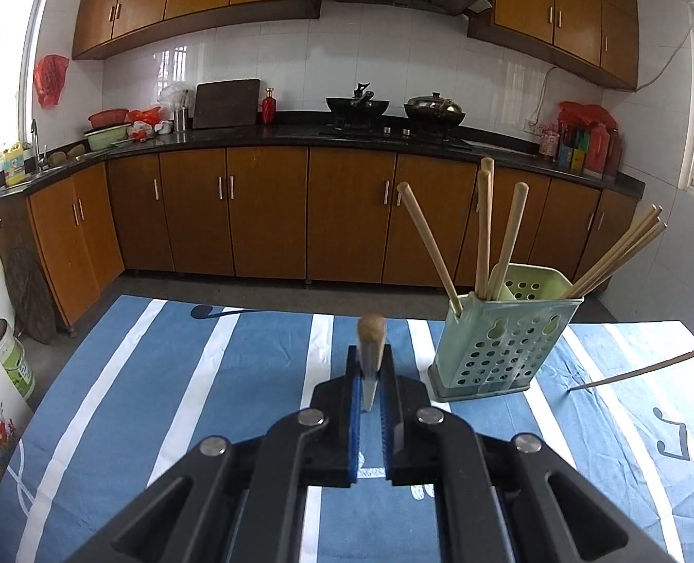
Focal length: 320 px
Query: what's the real distance the surface at <138, 222> to the surface at <279, 147>
Answer in a sentence.
Result: It's about 0.89 m.
Query: The surface at <279, 147> or the surface at <316, 288>: which one is farther away from the camera? Tell me briefly.
Result: The surface at <316, 288>, I'd say.
Query: Report the depth value at the surface at <456, 55>. Tell me briefly.
Result: Close to 1.43 m.
Query: Give the 3D distance separating the surface at <456, 55> and the surface at <316, 288>. Tell me briefly.
Result: Straight line: 1.59 m.
Query: What's the camera depth reading for the surface at <384, 538>? Answer in a sentence.
Result: It's about 0.19 m away.
Query: I'd like to know which is nearer the camera: the surface at <276, 78> or the surface at <529, 309>. Tell me briefly.
Result: The surface at <529, 309>, I think.
